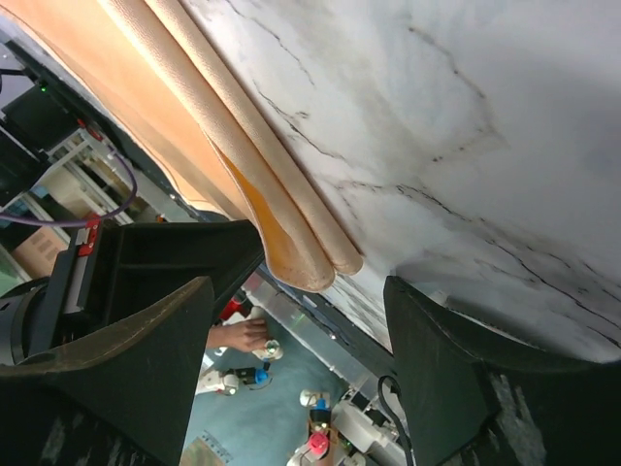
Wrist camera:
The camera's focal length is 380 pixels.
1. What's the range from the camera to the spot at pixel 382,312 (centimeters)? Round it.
20 cm.
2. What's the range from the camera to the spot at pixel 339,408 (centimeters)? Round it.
101 cm.
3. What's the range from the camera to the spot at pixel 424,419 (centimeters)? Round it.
10 cm.
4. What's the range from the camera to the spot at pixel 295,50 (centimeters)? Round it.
8 cm.
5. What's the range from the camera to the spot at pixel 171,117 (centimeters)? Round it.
19 cm.
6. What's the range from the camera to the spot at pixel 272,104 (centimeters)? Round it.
11 cm.
